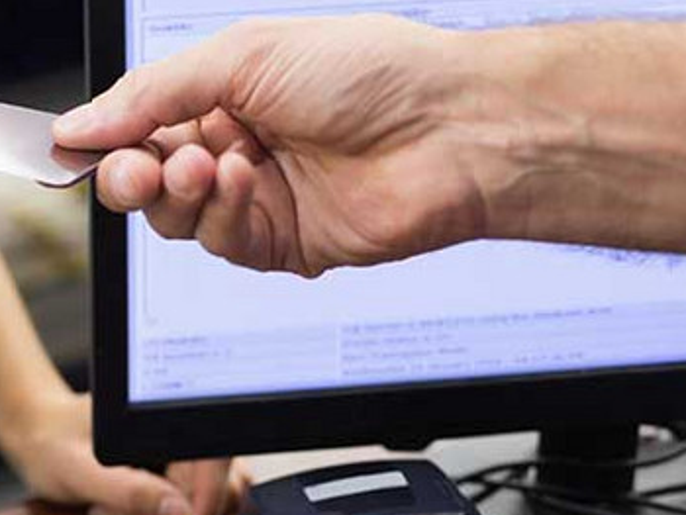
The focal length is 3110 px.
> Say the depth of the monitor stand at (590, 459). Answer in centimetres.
133
